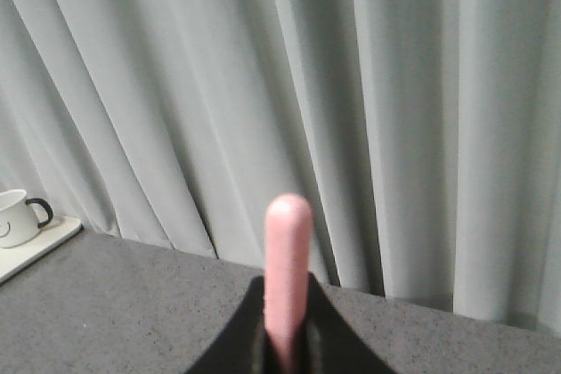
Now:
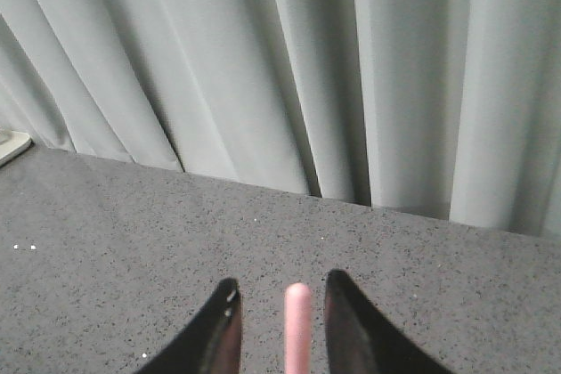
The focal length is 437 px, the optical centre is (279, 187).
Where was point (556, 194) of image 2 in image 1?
[543, 292]
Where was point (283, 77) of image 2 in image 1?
[308, 186]
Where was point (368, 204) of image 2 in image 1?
[381, 294]
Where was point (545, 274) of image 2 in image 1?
[535, 364]
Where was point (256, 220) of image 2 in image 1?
hidden
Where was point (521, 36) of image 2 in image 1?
[498, 169]
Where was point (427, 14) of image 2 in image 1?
[424, 146]
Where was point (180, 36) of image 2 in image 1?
[225, 153]
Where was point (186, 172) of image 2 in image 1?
[220, 259]
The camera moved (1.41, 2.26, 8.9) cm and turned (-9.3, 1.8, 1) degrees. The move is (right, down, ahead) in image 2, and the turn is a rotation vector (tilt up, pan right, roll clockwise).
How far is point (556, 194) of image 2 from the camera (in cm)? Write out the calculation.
Match in image 1: (543, 292)
Lens distortion: small
Without the rotation = (543, 292) rotated by (9.3, -1.8, -1) degrees = (520, 214)
Parallax in x = 520 - 556 = -36 px
Pixels from centre = 520 - 279 = 241 px
Depth = (focal length * move right - pixels from centre * move ahead) / parallax = (437 * 1.41 - 241 * 8.9) / (-36) = (616.17 - 2144.9) / (-36) = -1528.73 / (-36) = 42.5 cm
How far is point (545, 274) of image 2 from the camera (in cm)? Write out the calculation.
Match in image 1: (535, 364)
Lens distortion: small
Without the rotation = (535, 364) rotated by (9.3, -1.8, -1) degrees = (507, 280)
Parallax in x = 507 - 545 = -38 px
Pixels from centre = 507 - 279 = 228 px
Depth = (focal length * move right - pixels from centre * move ahead) / parallax = (437 * 1.41 - 228 * 8.9) / (-38) = (616.17 - 2029.2) / (-38) = -1413.03 / (-38) = 37.2 cm
